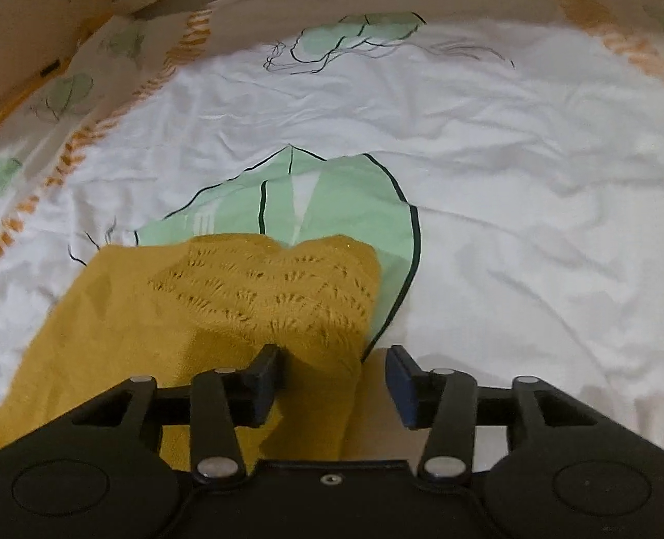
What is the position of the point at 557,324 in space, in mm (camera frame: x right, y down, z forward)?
(103, 25, 155)

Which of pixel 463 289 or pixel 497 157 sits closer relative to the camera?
pixel 463 289

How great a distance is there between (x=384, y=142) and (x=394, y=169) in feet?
0.172

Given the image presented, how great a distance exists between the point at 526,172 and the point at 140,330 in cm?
24.3

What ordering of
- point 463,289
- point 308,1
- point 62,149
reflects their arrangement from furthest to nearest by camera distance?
point 308,1
point 62,149
point 463,289

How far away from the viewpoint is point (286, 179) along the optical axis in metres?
0.252

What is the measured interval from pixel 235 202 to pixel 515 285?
189 millimetres

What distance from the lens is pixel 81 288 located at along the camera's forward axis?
0.742 feet

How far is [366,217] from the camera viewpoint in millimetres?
219

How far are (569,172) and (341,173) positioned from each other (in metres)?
0.151

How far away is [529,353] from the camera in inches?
5.93

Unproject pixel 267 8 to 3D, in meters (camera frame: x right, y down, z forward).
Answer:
(-0.146, -0.585, 0.716)

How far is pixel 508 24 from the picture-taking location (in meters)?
0.457

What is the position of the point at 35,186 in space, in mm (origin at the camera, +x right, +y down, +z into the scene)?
(-475, -132, 474)

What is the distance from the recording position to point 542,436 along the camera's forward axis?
0.198 feet

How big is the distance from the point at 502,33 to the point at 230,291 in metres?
0.512

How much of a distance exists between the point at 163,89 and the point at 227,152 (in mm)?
366

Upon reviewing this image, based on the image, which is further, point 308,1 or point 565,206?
point 308,1

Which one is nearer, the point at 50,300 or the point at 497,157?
the point at 497,157

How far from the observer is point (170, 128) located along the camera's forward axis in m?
0.442

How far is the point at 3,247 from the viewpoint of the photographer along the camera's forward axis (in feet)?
1.217

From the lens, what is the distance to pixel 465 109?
29.1cm

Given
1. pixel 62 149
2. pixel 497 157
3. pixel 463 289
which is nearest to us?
pixel 463 289
